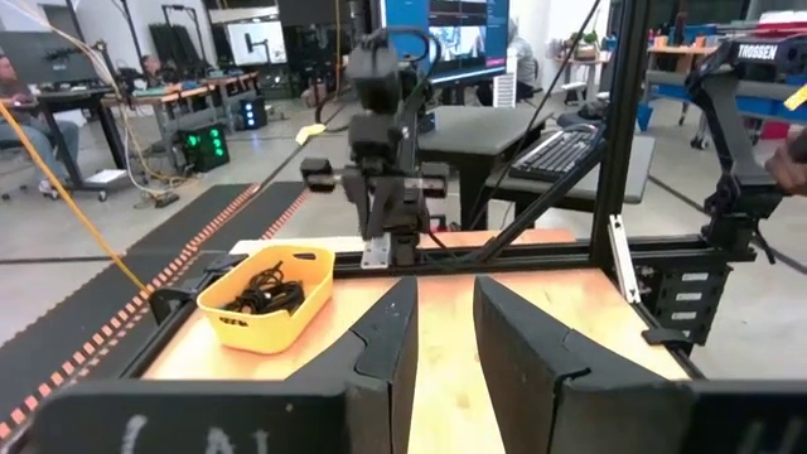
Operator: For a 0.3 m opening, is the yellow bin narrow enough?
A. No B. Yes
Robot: B. Yes
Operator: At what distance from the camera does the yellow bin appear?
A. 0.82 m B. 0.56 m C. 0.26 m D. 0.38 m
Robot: B. 0.56 m
